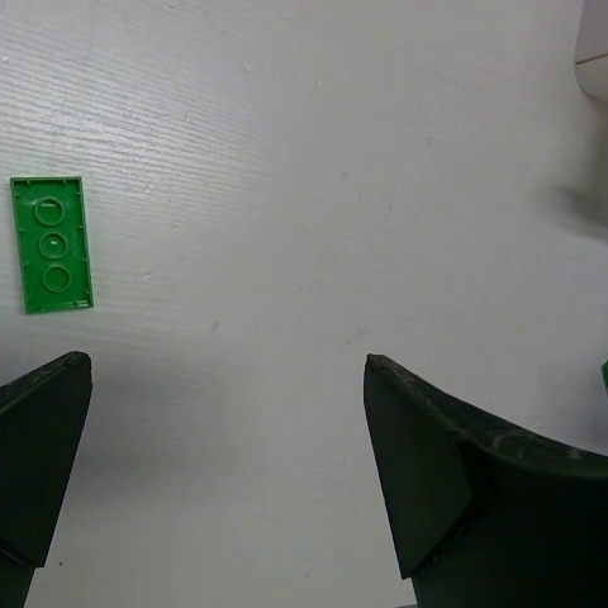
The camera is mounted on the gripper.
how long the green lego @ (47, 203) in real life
~6.3 cm
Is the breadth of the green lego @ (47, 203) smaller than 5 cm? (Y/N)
Y
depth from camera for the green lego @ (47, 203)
~23.7 cm
